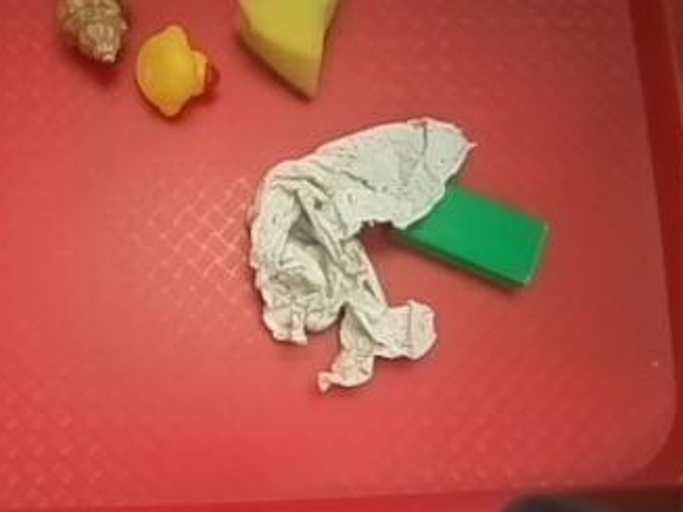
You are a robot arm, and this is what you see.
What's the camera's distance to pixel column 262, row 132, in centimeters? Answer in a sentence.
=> In camera coordinates, pixel column 262, row 132 has a depth of 30.9 centimeters.
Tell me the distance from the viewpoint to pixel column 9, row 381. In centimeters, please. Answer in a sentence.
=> Seen from the camera, pixel column 9, row 381 lies at a depth of 26.8 centimeters.
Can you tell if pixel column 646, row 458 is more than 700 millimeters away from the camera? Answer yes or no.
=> No.
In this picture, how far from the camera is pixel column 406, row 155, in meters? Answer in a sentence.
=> The depth of pixel column 406, row 155 is 0.301 meters.
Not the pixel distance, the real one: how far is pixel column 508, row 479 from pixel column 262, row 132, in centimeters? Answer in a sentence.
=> The distance separating pixel column 508, row 479 and pixel column 262, row 132 is roughly 18.2 centimeters.
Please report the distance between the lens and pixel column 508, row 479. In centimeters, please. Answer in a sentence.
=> Looking through the camera, pixel column 508, row 479 is about 29.1 centimeters away.
